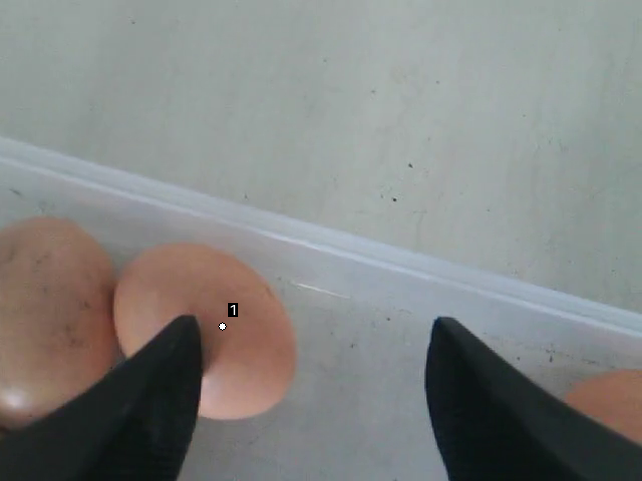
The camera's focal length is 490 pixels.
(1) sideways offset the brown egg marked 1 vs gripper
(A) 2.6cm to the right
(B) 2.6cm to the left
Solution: B
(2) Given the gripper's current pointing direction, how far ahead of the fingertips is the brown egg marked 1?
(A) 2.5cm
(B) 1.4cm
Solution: B
